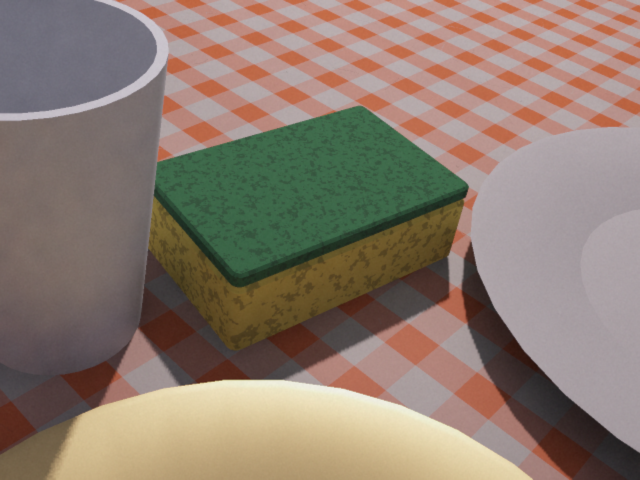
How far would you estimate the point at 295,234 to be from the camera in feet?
0.811

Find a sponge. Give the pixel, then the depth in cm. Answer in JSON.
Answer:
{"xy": [299, 220], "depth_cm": 25.3}

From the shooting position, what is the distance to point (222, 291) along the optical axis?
24.0 cm

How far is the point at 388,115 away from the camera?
0.388 metres

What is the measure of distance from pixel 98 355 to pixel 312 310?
0.242 ft

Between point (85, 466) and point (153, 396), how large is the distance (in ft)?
0.087

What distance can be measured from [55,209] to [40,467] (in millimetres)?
68

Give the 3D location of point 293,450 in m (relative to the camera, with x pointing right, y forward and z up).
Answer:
(-0.007, 0.211, -0.059)

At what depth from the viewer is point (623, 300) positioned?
0.289 meters

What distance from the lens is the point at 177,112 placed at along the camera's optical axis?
36.7cm

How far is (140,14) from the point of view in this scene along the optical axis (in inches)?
8.47

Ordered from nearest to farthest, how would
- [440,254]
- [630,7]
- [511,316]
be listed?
[511,316], [440,254], [630,7]

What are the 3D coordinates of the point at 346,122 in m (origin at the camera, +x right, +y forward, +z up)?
(0.011, 0.306, 0.048)

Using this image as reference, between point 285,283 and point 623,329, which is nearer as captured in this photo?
point 285,283

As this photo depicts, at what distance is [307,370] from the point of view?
250 millimetres

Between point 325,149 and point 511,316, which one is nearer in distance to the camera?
point 511,316

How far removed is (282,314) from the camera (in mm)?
254

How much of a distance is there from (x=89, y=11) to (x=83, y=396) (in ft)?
0.384
